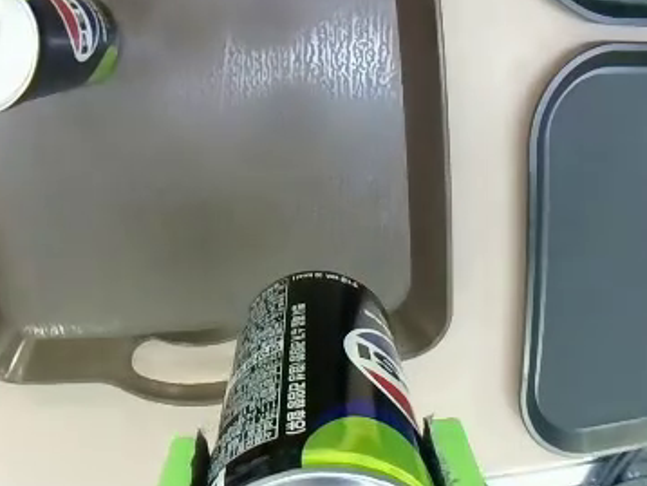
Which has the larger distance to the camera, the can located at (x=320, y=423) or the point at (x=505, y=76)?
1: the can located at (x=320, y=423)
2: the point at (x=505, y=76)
2: the point at (x=505, y=76)
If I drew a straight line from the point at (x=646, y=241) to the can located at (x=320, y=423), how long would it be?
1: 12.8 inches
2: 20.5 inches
1: 12.8 inches
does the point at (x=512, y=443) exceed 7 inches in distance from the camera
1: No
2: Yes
2: Yes
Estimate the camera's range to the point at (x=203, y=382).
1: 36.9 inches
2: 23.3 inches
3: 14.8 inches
3: 14.8 inches
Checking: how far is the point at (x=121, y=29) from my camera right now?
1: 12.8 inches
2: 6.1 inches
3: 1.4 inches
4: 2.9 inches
1: 12.8 inches
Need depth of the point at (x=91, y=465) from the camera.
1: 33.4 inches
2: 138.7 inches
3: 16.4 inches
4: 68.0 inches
3: 16.4 inches
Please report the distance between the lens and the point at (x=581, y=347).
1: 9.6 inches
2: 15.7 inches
2: 15.7 inches
